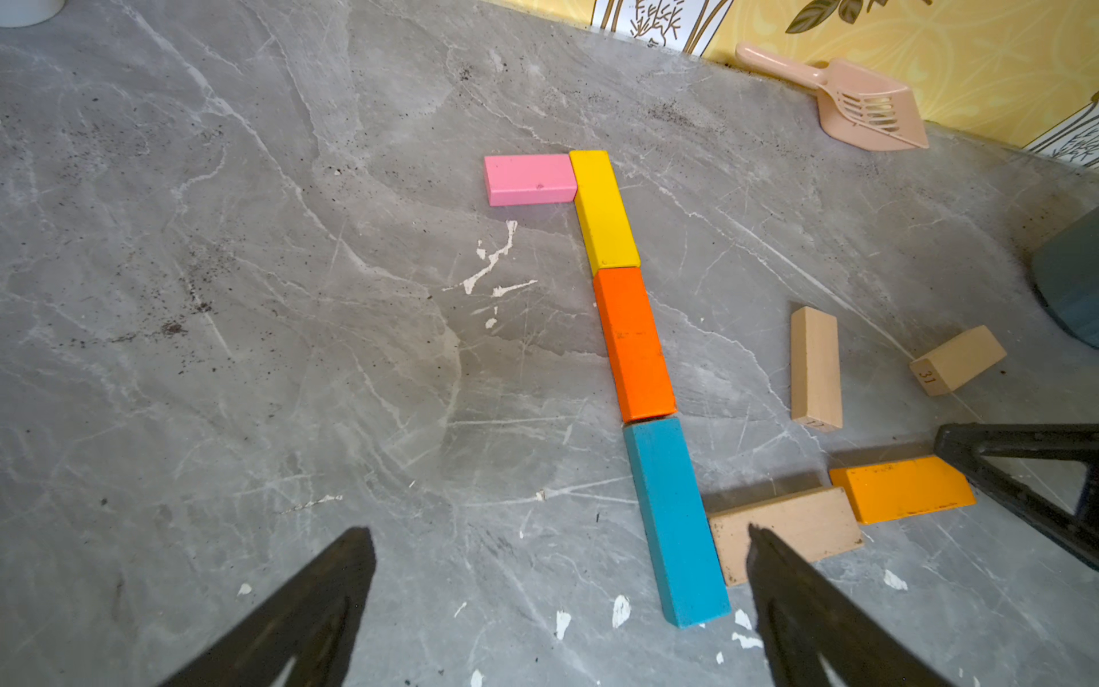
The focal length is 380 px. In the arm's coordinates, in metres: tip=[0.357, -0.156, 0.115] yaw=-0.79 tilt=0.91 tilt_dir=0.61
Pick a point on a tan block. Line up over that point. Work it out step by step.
Tan block: at (959, 358)
Spot straight below the gripper: (507, 535)
Offset right in the image ≈ 0.317 m
Offset up in the image ≈ 0.104 m
Image right, in the arm's axes = (cos(yaw), sin(yaw)) = (cos(-0.79), sin(-0.79)) = (0.704, -0.710)
Image up, in the arm's axes = (-sin(yaw), cos(yaw)) = (0.710, 0.704)
Move = offset right * image right + offset up * image up = 0.317 * (0.704, -0.710) + 0.104 * (0.710, 0.704) = (0.297, -0.152) m
New position = tip + move = (0.357, -0.156) + (0.297, -0.152) = (0.654, -0.308) m
Length of the move = sqrt(0.297^2 + (-0.152)^2) = 0.334 m
Lined up to begin with (within 0.02 m)? 0.334 >= 0.02, so no
